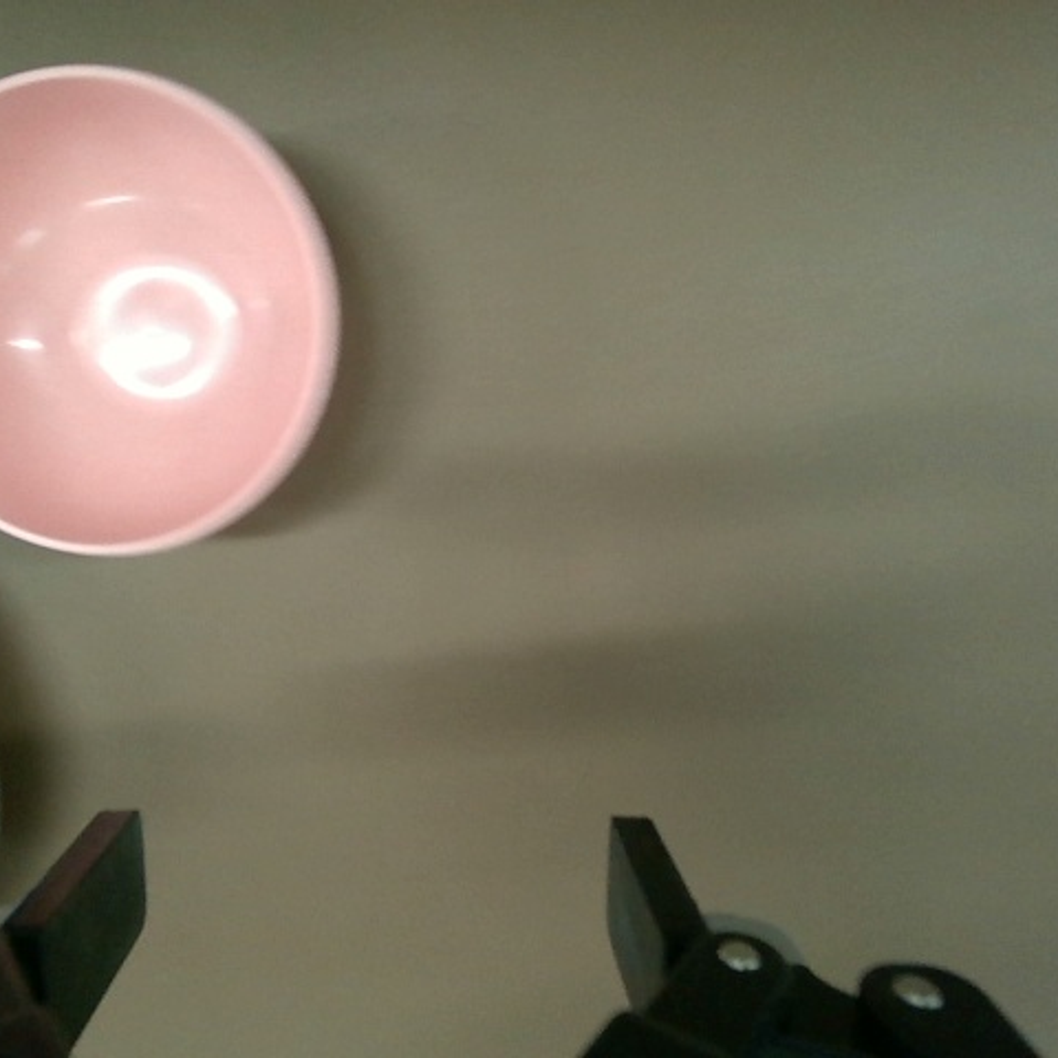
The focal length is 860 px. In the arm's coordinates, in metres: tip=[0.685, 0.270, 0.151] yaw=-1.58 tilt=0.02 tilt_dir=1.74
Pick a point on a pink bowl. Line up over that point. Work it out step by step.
Pink bowl: pixel (93, 298)
Where the gripper would land: (412, 648)
Offset right in the image ≈ -0.103 m
Offset up in the image ≈ 0.123 m
Image right, in the arm's axes = (cos(yaw), sin(yaw)) = (cos(-1.58), sin(-1.58)) = (-0.009, -1.000)
Image up, in the arm's axes = (-sin(yaw), cos(yaw)) = (1.000, -0.009)
Move = offset right × image right + offset up × image up = -0.103 × (-0.009, -1.000) + 0.123 × (1.000, -0.009) = (0.124, 0.102) m
New position = tip + move = (0.685, 0.270) + (0.124, 0.102) = (0.809, 0.372) m
Length of the move = √(0.124² + 0.102²) = 0.161 m
Already lined up (within 0.02 m)? 0.161 ≥ 0.02, so no
